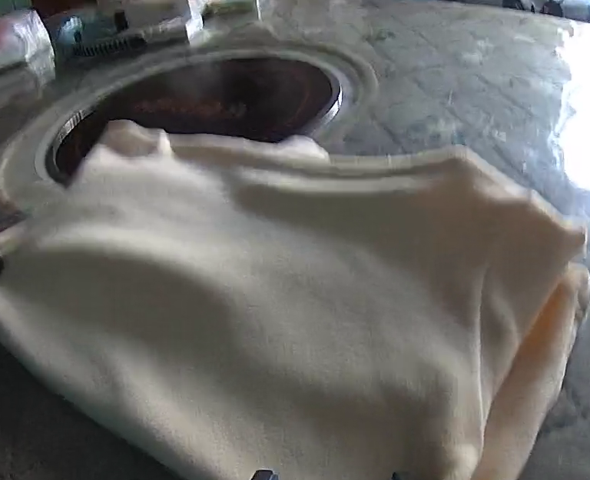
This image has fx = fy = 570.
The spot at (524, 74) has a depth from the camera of 17 in.
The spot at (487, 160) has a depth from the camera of 13 in.
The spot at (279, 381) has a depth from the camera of 8 in.
